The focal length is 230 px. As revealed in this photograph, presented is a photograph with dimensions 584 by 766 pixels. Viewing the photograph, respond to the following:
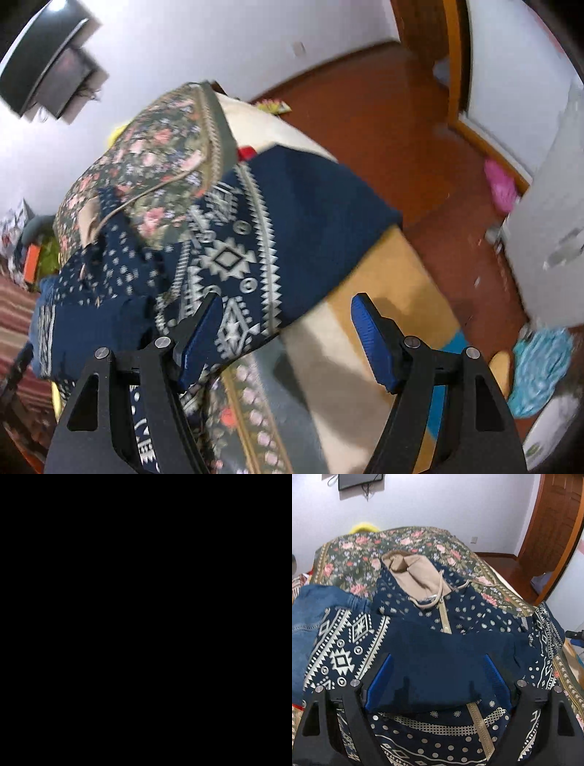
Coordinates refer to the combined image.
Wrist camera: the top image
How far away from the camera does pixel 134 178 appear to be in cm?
40.8

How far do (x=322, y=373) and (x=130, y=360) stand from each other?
0.108 meters

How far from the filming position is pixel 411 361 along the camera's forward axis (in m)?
0.061

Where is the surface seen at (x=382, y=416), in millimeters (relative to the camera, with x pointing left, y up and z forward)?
(-58, -104, 94)

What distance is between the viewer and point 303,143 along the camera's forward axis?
347 mm

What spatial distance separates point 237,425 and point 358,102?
51.21 inches

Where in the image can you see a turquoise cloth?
(540,372)

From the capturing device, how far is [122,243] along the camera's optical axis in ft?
0.836

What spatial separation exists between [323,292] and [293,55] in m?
1.589

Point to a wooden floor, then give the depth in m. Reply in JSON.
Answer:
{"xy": [365, 109], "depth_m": 0.951}

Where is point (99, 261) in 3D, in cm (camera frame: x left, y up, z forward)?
(29.7, -3.3, 26.7)

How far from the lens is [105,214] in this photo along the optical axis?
0.985ft

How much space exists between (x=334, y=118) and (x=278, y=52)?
657mm

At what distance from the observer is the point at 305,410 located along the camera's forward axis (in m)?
0.114

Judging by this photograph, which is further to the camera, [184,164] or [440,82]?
[440,82]

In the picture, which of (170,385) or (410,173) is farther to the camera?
(410,173)

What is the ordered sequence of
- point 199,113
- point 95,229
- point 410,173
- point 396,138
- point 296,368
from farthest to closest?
point 396,138, point 410,173, point 199,113, point 95,229, point 296,368

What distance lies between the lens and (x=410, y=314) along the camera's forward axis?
0.413 ft

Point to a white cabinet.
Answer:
(548, 237)

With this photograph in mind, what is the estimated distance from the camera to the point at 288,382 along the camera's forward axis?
12.6 cm
